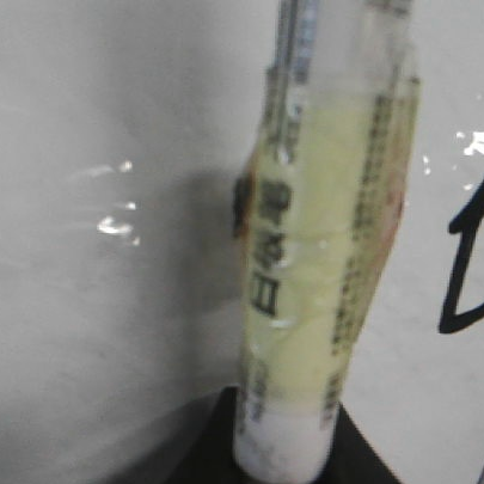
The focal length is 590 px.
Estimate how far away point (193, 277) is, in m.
0.12
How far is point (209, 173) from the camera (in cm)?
11.5
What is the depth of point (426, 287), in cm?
14.3
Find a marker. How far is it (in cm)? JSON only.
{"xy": [330, 161], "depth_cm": 6.8}
